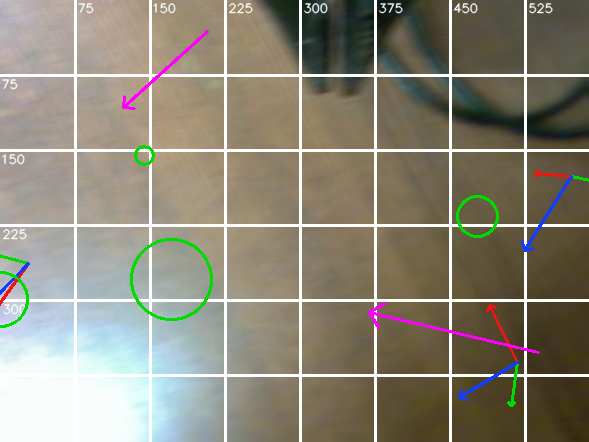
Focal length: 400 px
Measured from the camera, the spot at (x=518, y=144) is 193 mm away.
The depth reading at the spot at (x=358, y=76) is 80 mm.
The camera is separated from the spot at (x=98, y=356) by 178 mm.
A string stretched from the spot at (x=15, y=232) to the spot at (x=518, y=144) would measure 236 mm.
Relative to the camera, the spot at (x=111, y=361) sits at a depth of 178 mm.
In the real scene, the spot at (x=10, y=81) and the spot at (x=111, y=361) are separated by 128 mm, point to point.
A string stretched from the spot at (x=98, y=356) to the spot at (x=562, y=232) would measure 227 mm.
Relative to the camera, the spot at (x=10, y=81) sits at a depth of 183 mm.
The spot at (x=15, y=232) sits 180 mm from the camera.
